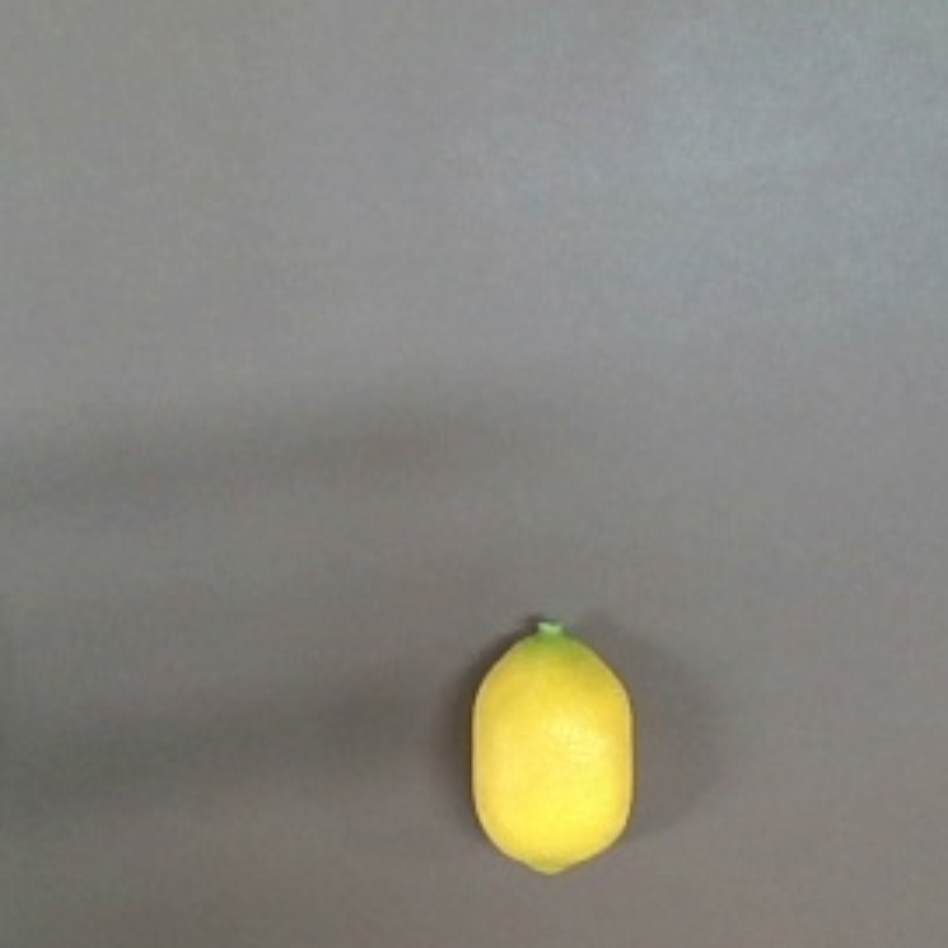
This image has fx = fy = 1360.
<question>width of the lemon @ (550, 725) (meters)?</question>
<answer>It measures about 0.057 m.</answer>
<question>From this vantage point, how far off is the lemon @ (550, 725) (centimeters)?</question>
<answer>Depth: 47.6 cm.</answer>
